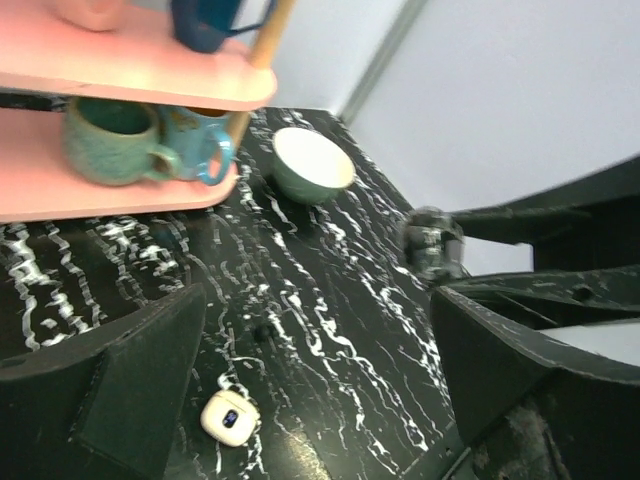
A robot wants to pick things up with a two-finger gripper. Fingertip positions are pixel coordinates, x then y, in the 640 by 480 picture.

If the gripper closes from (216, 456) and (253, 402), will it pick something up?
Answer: Yes

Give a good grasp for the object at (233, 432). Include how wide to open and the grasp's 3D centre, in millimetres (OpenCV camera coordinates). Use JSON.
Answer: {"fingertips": [[196, 401], [257, 440]], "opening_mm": 74, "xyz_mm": [-98, 184, 401]}

